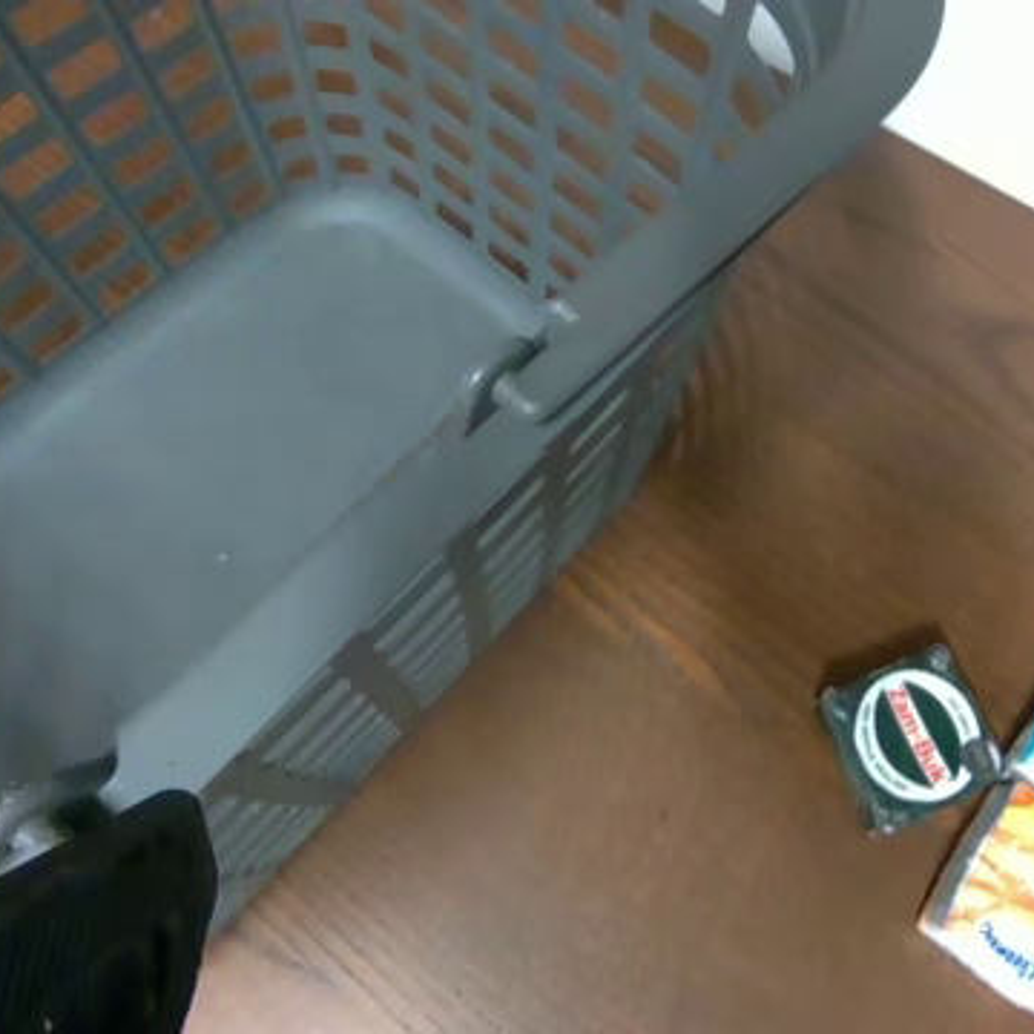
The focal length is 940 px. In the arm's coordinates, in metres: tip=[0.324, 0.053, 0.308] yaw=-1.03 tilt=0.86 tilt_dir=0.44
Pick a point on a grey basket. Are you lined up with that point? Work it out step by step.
Grey basket: at (225, 285)
Where the gripper would land, going straight down: (564, 898)
Offset right in the image ≈ -0.176 m
Offset up in the image ≈ 0.272 m
Image right, in the arm's axes = (cos(yaw), sin(yaw)) = (cos(-1.03), sin(-1.03)) = (0.515, -0.857)
Image up, in the arm's axes = (-sin(yaw), cos(yaw)) = (0.857, 0.515)
Move = offset right × image right + offset up × image up = -0.176 × (0.515, -0.857) + 0.272 × (0.857, 0.515) = (0.142, 0.291) m
Target = tip + move = (0.324, 0.053) + (0.142, 0.291) = (0.466, 0.344) m
Distance to move = √(0.142² + 0.291²) = 0.324 m
Lined up (within 0.02 m)? 0.324 ≥ 0.02, so no
